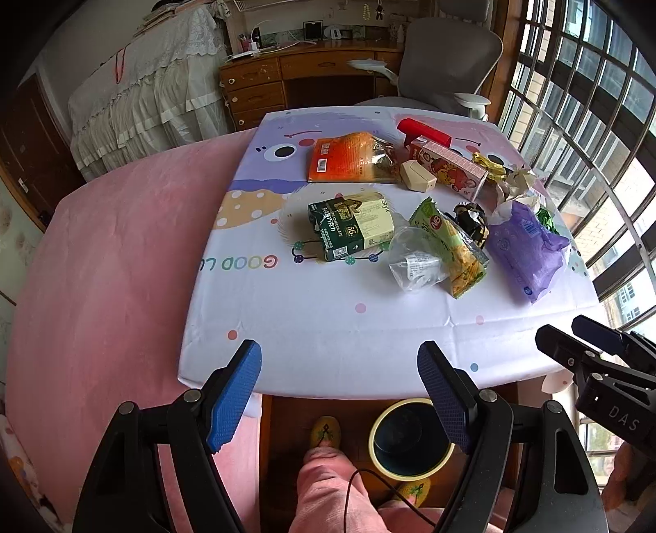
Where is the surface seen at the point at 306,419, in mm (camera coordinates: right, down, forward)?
(-107, 482, 792)

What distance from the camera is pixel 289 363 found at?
258 millimetres

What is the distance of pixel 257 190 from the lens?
1.284 feet

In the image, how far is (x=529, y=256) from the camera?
0.26m

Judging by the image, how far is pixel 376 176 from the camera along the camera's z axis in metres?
0.39

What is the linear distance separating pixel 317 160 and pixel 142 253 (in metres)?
0.46

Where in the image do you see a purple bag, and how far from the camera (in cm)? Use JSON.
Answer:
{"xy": [529, 250], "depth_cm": 26.0}

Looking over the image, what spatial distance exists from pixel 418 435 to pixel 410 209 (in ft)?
2.33

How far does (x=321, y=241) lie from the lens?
301 millimetres

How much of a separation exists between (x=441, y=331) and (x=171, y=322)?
17.47 inches

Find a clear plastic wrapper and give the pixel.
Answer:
[414, 262]

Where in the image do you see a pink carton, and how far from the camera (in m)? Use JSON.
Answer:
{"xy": [446, 170], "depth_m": 0.361}

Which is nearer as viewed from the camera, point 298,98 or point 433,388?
point 433,388

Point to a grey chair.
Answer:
(446, 66)

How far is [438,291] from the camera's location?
289 millimetres

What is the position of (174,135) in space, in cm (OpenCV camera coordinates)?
(-103.7, -94.6, 117.1)

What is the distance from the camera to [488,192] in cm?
35.8

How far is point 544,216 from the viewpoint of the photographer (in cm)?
29.6

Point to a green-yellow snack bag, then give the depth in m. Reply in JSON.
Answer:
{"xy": [455, 250], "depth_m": 0.267}

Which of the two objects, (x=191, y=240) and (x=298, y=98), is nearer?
(x=191, y=240)

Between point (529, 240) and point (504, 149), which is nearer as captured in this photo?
point (529, 240)

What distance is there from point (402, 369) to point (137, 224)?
2.364ft

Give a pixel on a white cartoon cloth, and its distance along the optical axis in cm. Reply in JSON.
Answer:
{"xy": [328, 320], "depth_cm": 28.0}
